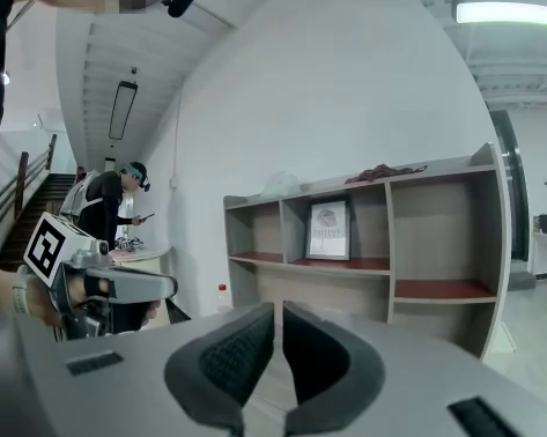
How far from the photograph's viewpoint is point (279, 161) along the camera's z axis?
70.8 cm

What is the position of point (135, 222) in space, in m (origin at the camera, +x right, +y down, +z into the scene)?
(-1.293, 0.037, 1.404)

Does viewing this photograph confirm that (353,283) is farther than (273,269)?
No

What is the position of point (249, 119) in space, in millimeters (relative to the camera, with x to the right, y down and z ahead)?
(-127, -508, 825)

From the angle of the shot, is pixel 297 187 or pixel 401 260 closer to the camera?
pixel 401 260

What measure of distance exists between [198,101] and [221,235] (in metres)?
1.134

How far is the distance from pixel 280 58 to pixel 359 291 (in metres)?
1.074

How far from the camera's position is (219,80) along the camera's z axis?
1.031m

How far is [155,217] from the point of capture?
1934 mm

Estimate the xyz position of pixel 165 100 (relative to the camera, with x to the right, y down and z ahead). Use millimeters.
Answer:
(-1298, -1421, 1676)

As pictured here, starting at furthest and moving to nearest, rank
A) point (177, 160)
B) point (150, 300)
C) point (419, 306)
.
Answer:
1. point (177, 160)
2. point (419, 306)
3. point (150, 300)

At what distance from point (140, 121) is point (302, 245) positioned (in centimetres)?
270.0

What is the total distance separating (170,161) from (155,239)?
3.405ft

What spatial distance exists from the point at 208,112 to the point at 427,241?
1.402m

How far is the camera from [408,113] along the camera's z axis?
0.391 metres

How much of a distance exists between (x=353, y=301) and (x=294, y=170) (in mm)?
519

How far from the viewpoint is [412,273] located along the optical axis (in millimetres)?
403

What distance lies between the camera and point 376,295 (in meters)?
0.469

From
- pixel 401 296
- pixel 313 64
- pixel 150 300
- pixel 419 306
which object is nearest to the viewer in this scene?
pixel 150 300

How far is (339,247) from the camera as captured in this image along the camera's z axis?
0.504 metres

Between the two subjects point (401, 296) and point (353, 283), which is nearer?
point (401, 296)

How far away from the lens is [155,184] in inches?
76.28

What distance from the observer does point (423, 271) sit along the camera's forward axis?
38.3 cm
